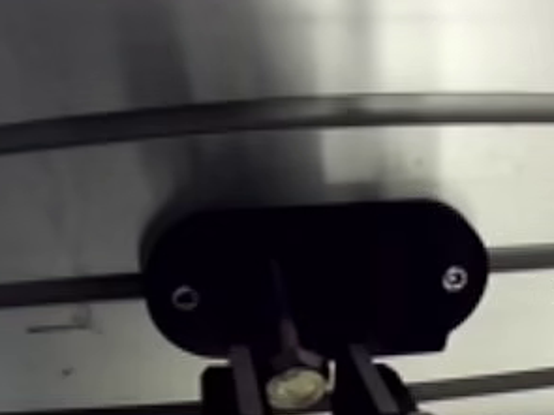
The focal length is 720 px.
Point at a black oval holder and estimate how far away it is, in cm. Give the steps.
Location: (395, 267)
Endpoints: (143, 294), (487, 276)
Size in the image = √((487 - 143)² + (294 - 276)²) = 344 px
True size ≈ 10.5 cm
Distance = focal length × true size / size in the image = 720 × 10.5 / 344 = 22.0 cm
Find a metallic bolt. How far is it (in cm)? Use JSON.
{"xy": [290, 385], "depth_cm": 17.7}
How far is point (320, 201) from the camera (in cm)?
20.5
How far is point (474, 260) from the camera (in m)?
0.204
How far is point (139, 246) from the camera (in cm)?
21.2
